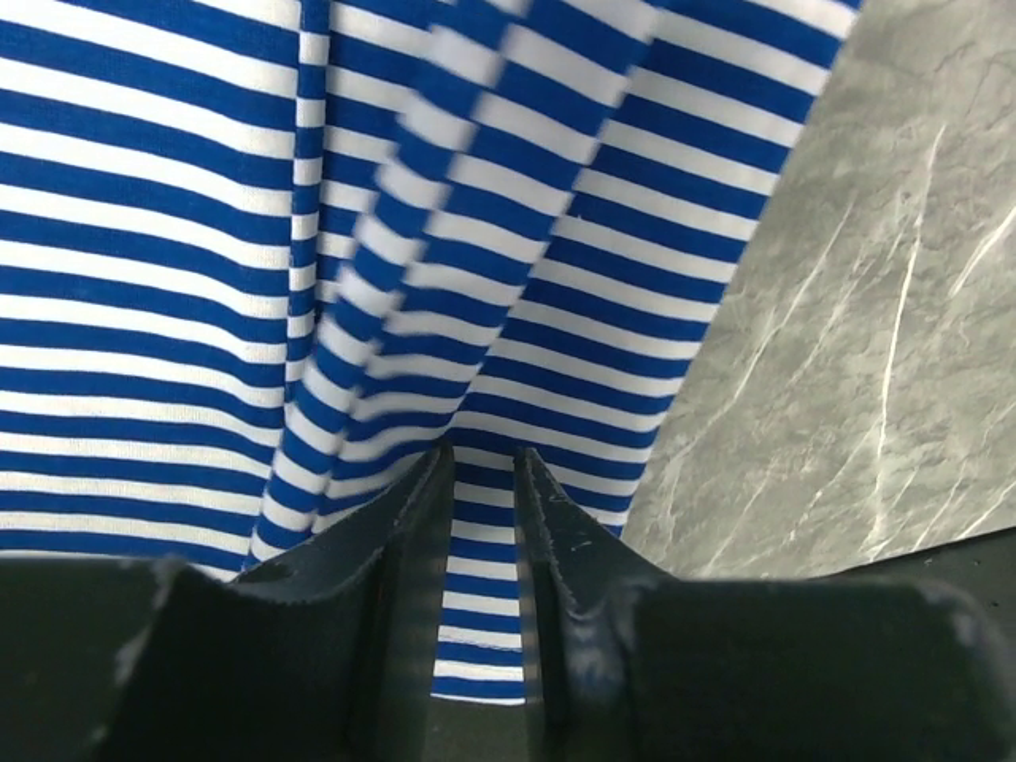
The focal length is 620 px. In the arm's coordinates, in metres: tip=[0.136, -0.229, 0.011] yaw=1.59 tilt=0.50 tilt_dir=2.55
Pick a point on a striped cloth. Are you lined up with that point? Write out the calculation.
Striped cloth: at (319, 238)
Going straight down, the gripper lands at: (481, 458)
Gap right in the image ≈ -0.030 m
Gap up in the image ≈ 0.055 m
Image right, in the arm's axes = (cos(yaw), sin(yaw)) = (cos(1.59), sin(1.59)) = (-0.019, 1.000)
Image up, in the arm's axes = (-sin(yaw), cos(yaw)) = (-1.000, -0.019)
Move = gap right × image right + gap up × image up = -0.030 × (-0.019, 1.000) + 0.055 × (-1.000, -0.019) = (-0.054, -0.031) m
Goal = tip + move = (0.136, -0.229) + (-0.054, -0.031) = (0.082, -0.260) m
Length of the move = √((-0.054)² + (-0.031)²) = 0.062 m
Lined up (within 0.02 m)? 0.062 ≥ 0.02, so no
